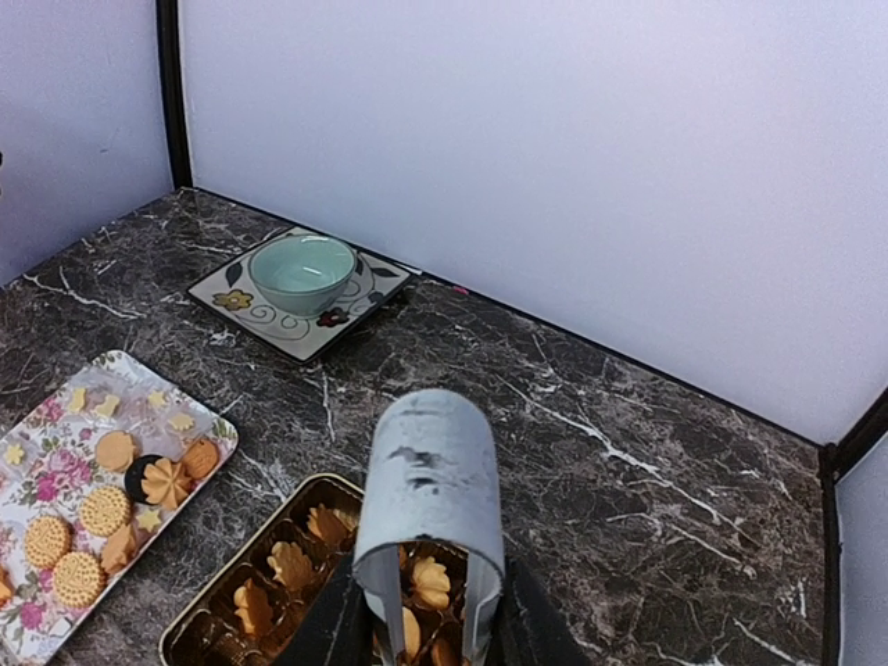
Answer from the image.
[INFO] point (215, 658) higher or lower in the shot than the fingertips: lower
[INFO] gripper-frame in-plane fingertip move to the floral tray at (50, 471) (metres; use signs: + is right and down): (-0.353, 0.168)
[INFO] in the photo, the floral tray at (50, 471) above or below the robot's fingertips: above
